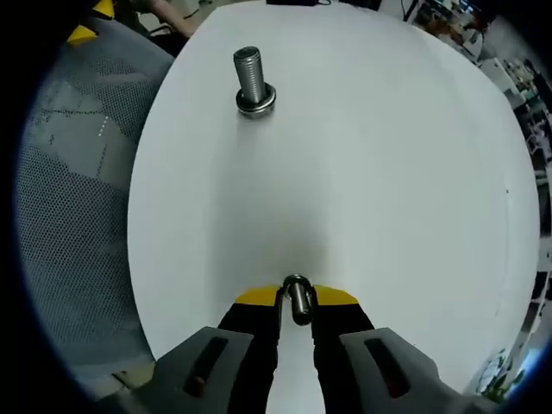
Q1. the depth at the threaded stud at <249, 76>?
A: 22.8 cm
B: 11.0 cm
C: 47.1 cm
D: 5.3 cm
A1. B

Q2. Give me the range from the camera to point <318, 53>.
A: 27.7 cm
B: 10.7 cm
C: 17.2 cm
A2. C

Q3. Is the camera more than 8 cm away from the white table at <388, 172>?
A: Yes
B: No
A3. A

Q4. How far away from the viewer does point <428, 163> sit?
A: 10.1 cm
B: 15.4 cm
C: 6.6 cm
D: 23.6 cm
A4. B

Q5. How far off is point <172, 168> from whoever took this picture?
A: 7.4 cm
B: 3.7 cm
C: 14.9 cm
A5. C

